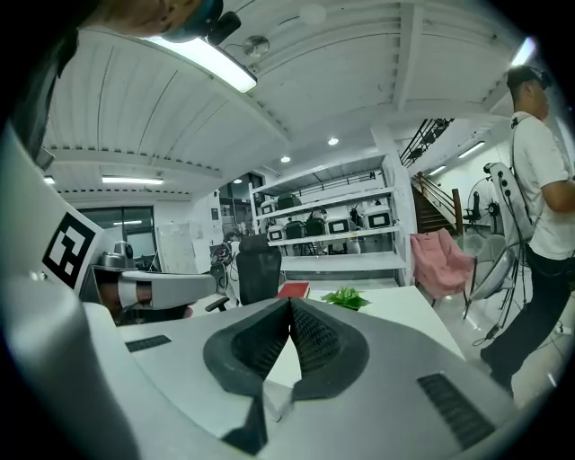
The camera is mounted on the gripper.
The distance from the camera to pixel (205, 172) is 270.5 cm.
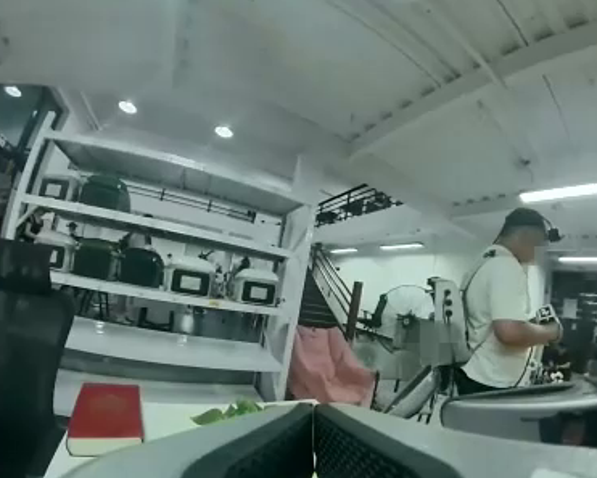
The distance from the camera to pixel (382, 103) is 210.5 cm.
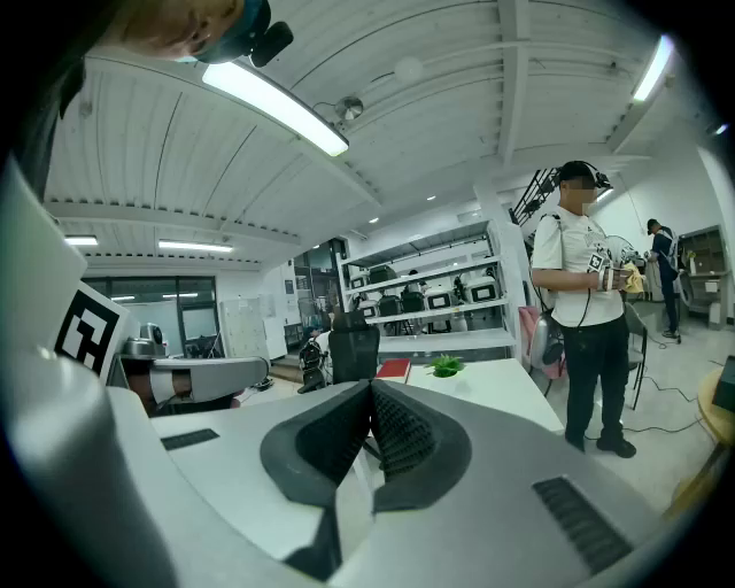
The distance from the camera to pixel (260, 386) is 273.5 cm.
